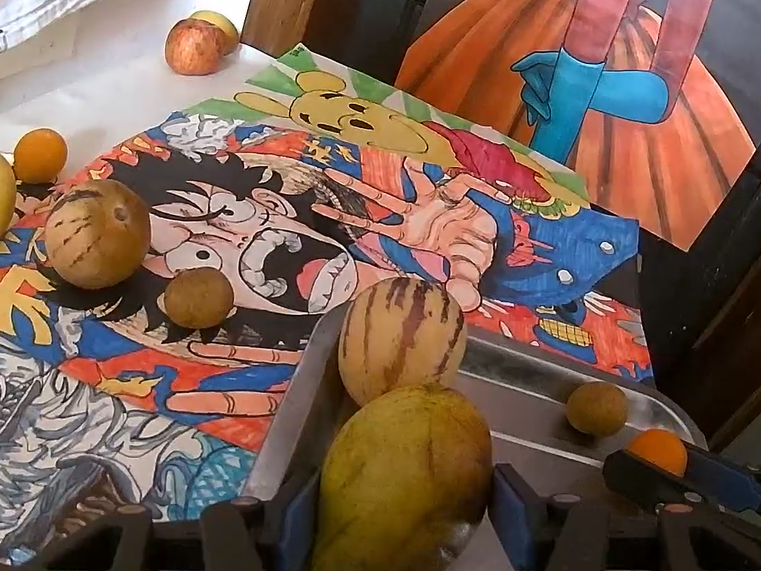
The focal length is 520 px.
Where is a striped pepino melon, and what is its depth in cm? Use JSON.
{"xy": [400, 338], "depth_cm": 17.7}
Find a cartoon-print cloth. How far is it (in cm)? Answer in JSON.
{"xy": [261, 231], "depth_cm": 26.7}
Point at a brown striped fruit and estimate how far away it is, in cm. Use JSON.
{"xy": [97, 232], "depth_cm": 17.3}
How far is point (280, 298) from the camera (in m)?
0.235
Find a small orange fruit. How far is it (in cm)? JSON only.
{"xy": [40, 154], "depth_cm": 22.0}
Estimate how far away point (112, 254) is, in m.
0.181
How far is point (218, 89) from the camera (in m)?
0.410
